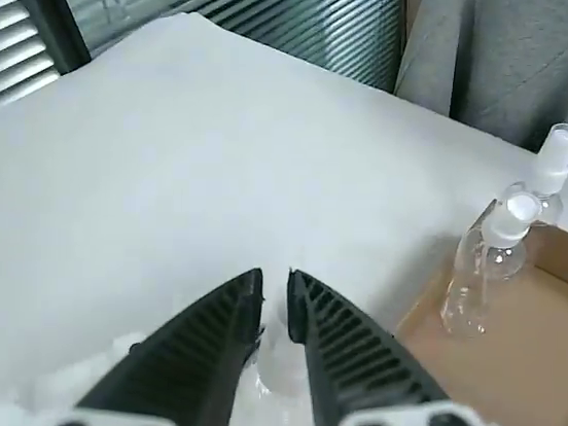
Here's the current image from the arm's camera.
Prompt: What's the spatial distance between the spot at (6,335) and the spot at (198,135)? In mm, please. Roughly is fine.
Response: 276

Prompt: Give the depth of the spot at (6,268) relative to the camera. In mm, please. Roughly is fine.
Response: 441

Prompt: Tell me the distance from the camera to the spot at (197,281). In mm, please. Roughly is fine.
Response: 423

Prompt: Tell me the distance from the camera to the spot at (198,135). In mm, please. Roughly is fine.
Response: 540

